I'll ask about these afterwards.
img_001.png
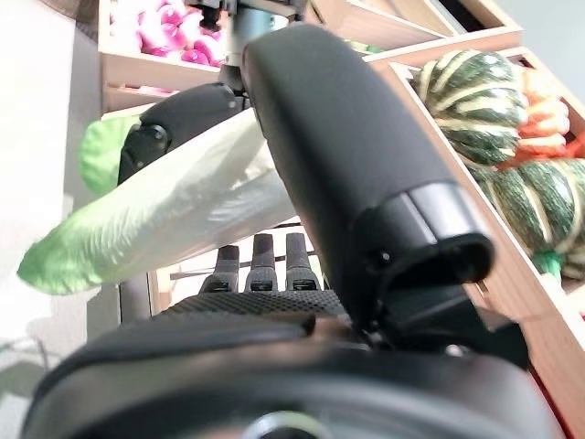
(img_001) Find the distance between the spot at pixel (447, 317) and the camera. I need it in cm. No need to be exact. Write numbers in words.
Six centimetres

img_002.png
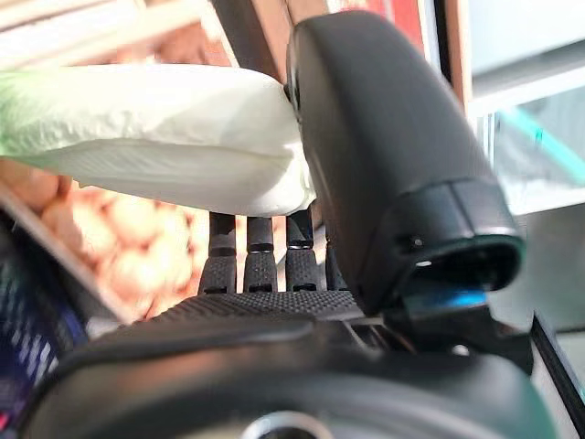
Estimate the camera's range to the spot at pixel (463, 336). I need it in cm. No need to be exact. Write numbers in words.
Six centimetres

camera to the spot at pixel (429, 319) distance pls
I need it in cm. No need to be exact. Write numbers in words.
Six centimetres

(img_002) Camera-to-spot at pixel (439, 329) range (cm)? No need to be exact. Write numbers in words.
Six centimetres

